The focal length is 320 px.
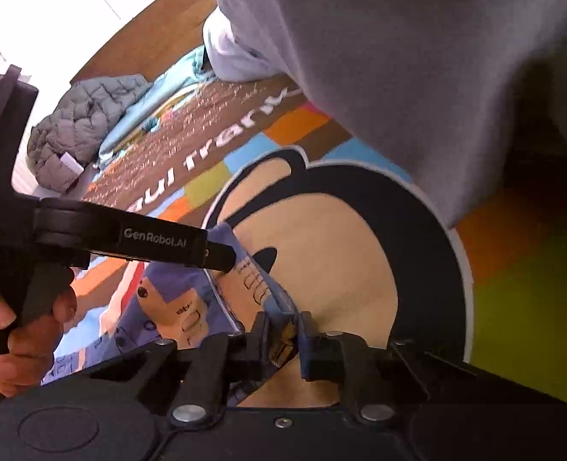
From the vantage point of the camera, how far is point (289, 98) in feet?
1.35

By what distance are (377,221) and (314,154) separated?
0.380 ft

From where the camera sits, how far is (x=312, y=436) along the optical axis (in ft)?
0.16

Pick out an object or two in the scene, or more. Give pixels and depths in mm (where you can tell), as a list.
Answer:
- grey padded jacket (83, 128): 1247 mm
- pants (178, 308)
- wooden floor (160, 29): 1411 mm

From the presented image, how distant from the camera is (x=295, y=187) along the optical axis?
10.00 inches

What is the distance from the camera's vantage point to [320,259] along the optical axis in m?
0.19

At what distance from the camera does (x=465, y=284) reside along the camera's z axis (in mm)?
121

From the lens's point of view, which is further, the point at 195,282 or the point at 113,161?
the point at 113,161

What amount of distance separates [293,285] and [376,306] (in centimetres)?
5.5

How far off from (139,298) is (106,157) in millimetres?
1397

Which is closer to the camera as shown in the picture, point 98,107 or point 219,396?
point 219,396

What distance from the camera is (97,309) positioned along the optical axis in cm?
32.9

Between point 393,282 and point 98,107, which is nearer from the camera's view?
point 393,282

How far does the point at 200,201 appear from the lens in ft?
1.15

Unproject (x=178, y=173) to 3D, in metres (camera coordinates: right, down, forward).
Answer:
(-0.168, -0.092, 0.488)

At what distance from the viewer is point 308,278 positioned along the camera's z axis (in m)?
0.18

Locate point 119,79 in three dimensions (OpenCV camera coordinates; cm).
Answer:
(-89.9, -84.1, 146.0)

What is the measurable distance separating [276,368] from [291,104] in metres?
0.34
